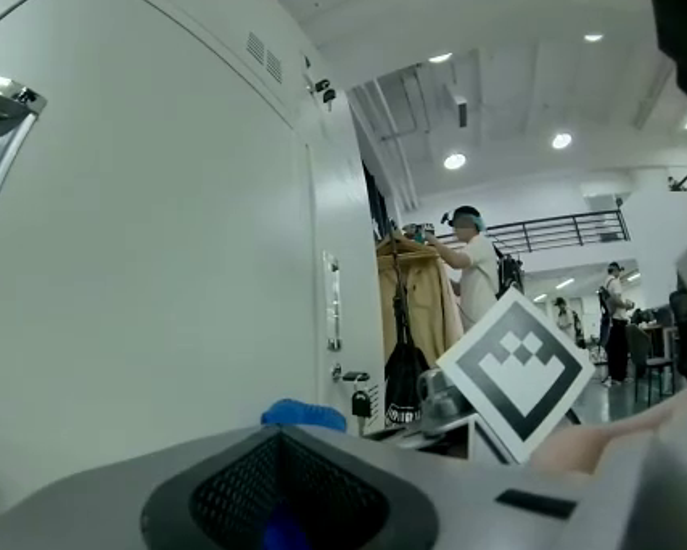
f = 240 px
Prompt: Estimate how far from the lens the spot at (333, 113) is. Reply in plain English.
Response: Somewhere near 48.1 cm.

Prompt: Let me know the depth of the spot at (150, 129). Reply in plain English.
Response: 9.8 cm.

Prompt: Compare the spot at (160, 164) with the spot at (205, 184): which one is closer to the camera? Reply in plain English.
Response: The spot at (160, 164).

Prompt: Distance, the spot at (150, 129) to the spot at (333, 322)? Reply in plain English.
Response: They're about 23.7 cm apart.

